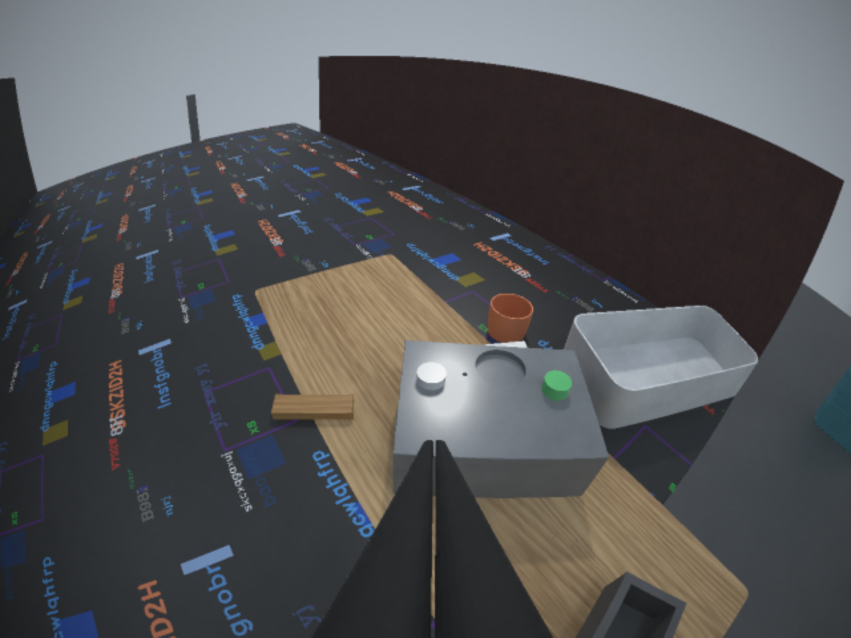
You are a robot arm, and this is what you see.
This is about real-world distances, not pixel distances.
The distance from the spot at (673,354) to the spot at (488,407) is 12.6 inches.
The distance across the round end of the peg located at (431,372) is 0.9 inches.
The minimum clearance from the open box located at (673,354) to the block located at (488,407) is 0.9 inches.
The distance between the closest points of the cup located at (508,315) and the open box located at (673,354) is 1.9 inches.
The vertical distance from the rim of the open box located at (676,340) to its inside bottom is 2.2 inches.
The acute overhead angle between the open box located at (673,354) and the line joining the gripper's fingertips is 11 deg.
